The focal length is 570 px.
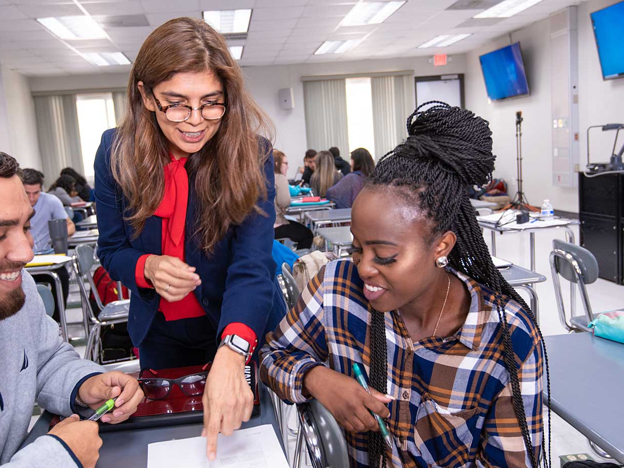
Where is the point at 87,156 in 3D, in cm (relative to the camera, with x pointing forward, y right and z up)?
(1143, -452, 157)

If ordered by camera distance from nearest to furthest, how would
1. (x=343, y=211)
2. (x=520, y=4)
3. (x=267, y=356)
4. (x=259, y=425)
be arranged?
(x=259, y=425), (x=267, y=356), (x=343, y=211), (x=520, y=4)

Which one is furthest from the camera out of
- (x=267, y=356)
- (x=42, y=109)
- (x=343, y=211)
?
(x=42, y=109)

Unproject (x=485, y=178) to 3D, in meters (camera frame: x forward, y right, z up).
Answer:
(1.14, 0.34, 0.11)

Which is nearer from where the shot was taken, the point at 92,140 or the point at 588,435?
the point at 588,435

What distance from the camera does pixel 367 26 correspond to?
835cm

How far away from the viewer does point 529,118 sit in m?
9.44

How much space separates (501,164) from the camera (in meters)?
10.7

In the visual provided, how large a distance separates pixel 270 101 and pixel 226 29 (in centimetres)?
346

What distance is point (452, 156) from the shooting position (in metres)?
1.09

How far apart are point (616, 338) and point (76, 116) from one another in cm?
1123

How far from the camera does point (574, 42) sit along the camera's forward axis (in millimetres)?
8016

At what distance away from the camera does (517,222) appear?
395 centimetres

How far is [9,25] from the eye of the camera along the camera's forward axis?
6.80 meters

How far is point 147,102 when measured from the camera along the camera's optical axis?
1189 mm

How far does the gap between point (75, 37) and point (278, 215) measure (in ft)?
15.8

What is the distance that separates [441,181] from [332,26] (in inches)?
298

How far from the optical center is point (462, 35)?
9.56 meters

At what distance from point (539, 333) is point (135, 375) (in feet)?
2.84

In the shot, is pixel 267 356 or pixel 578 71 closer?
pixel 267 356

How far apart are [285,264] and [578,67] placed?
23.8 ft

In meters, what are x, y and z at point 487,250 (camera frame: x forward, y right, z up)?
(1.16, 0.35, -0.03)
